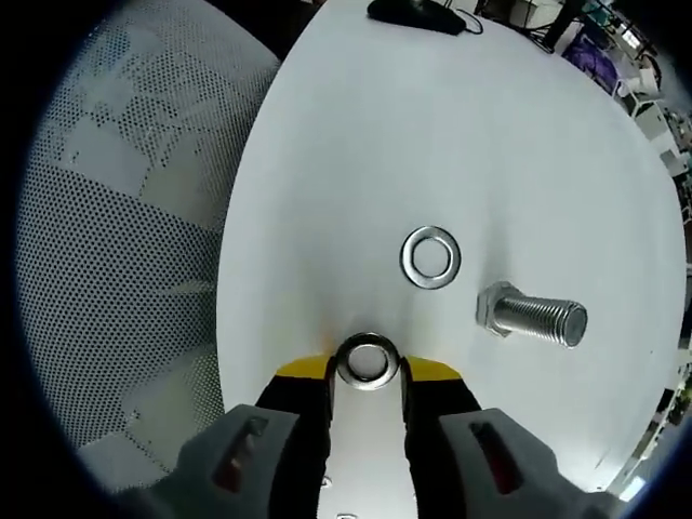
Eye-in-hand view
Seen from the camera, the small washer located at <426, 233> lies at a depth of 13.0 centimeters.
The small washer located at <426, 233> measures 3.7 centimeters across.
